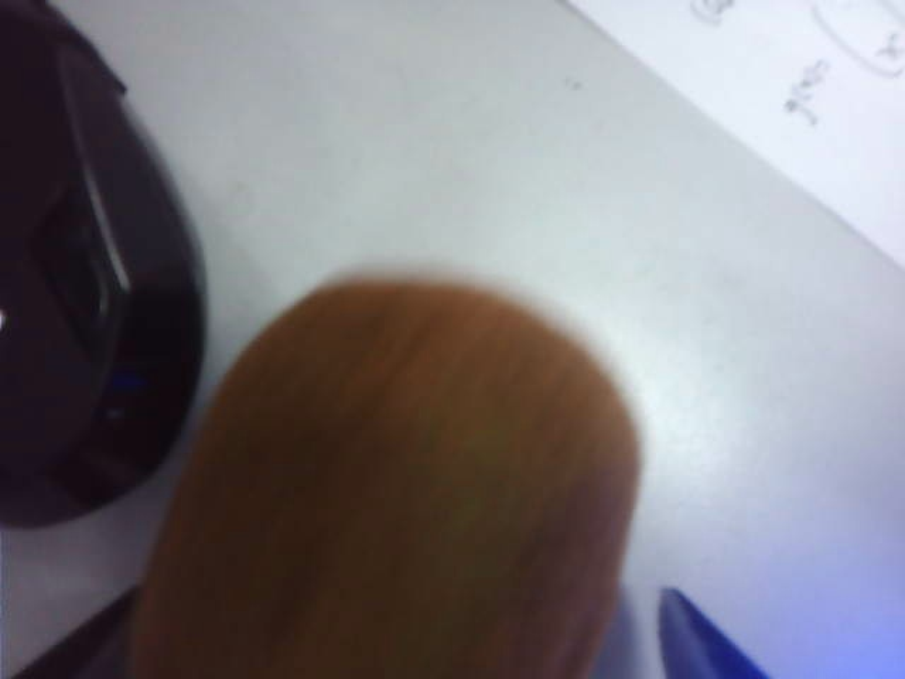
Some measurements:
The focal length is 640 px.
| TCP delta to the corded mouse at <102, 276> | left by 31 mm, up by 51 mm, forward by 1 mm |
